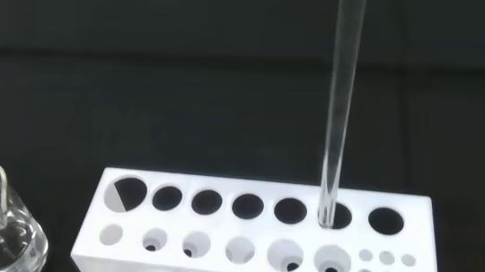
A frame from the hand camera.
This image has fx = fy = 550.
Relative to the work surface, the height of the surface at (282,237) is 8.6 cm.
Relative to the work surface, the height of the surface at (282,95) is 0.0 cm.
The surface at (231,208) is 8.7 cm above the work surface.
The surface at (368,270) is 8.1 cm above the work surface.
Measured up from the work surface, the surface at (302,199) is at 8.5 cm.
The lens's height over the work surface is 40.6 cm.
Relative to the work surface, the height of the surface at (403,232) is 8.6 cm.
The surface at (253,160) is 0.0 cm above the work surface.
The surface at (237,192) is 8.6 cm above the work surface.
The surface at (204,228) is 8.6 cm above the work surface.
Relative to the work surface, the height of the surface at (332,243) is 8.6 cm.
